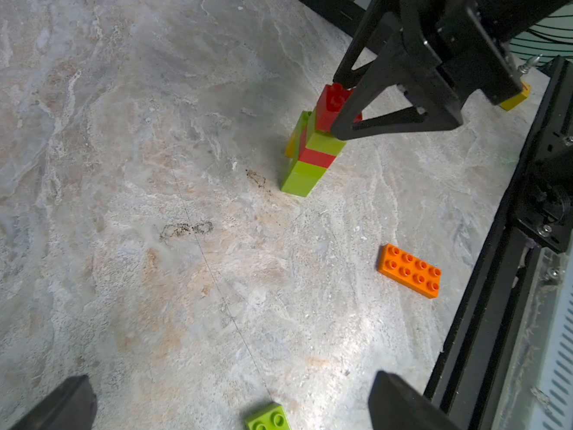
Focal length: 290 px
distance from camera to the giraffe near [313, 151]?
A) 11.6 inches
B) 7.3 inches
A
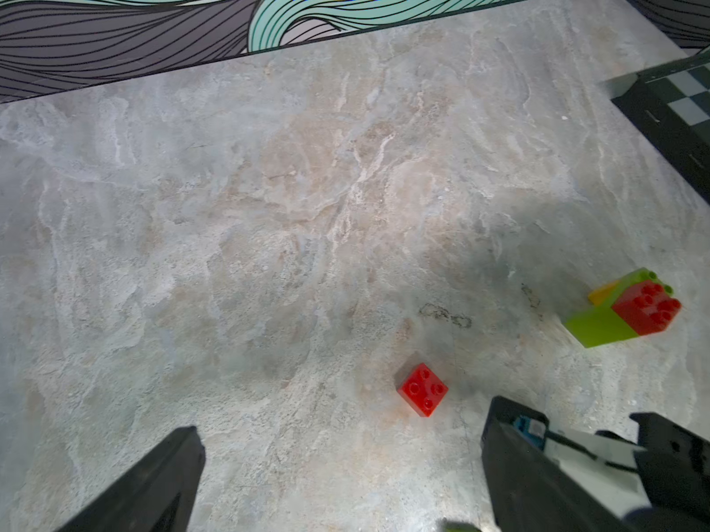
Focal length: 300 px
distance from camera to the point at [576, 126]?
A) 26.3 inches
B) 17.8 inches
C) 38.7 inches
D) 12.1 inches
B
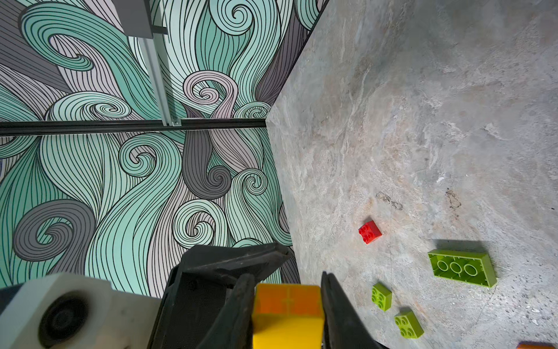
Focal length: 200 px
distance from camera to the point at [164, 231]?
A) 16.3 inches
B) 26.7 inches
B
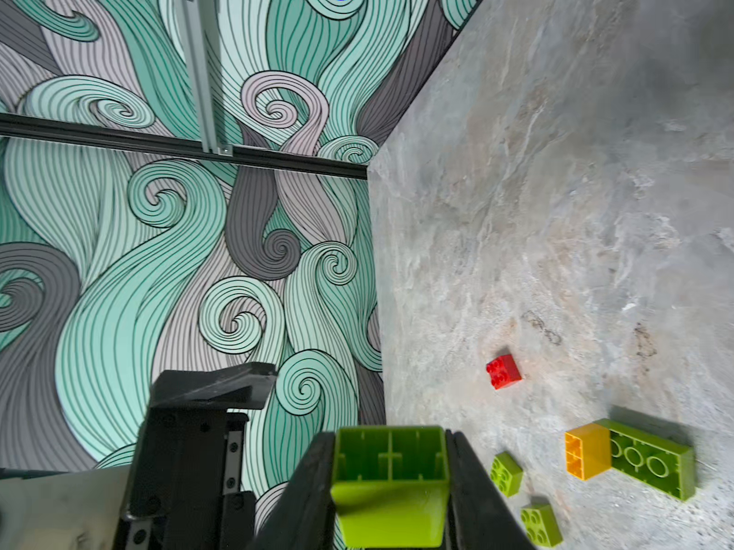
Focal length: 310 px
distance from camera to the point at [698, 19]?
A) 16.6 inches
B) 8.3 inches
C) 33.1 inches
B
